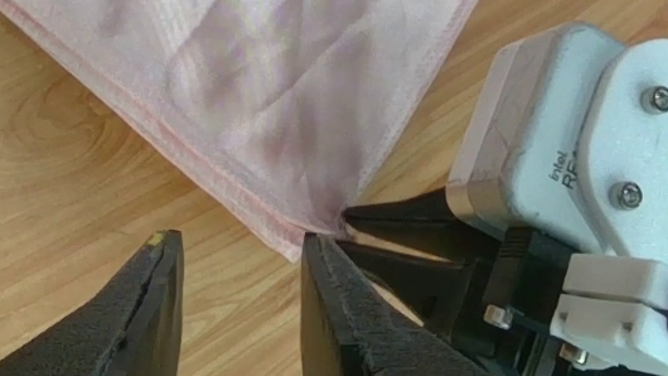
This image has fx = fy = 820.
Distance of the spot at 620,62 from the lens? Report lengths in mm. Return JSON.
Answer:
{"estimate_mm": 156}
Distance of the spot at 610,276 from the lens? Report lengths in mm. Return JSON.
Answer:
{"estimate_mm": 140}
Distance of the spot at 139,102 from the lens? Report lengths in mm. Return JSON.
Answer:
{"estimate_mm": 250}
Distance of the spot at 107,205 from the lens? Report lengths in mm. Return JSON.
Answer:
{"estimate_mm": 251}
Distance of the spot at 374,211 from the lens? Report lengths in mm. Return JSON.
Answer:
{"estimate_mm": 299}
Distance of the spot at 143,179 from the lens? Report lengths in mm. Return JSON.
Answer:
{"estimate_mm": 259}
